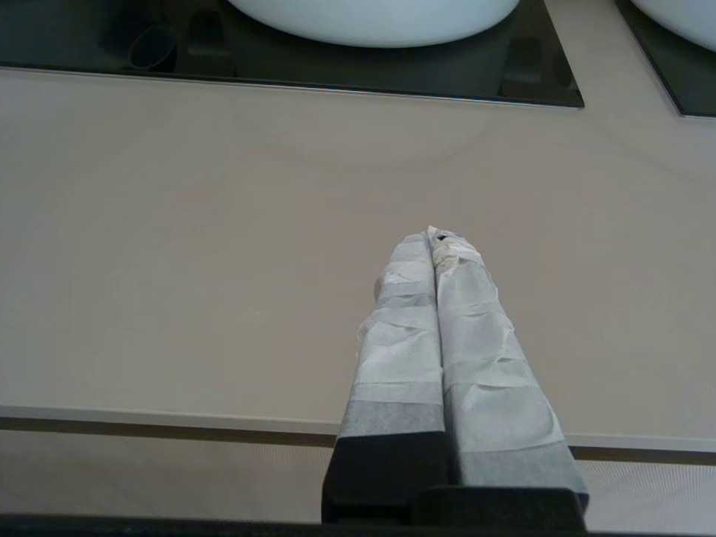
(1) Camera-to-bare beige desk located at <136, 262> range in cm?
Solution: 26.3 cm.
(2) What's the range from the camera to the surface at <696, 246> in cm?
Solution: 26.5 cm.
(3) What's the z-distance of the surface at <327, 102> from the camera in cm?
Solution: 34.8 cm.
(4) What's the depth to the surface at <674, 92> in cm?
Solution: 35.1 cm.
(5) Please report the distance between the lens and the surface at <159, 148>. In cm, please.
Solution: 31.9 cm.
(6) What's the distance from my viewpoint to the surface at <259, 335> in cm?
Solution: 23.5 cm.
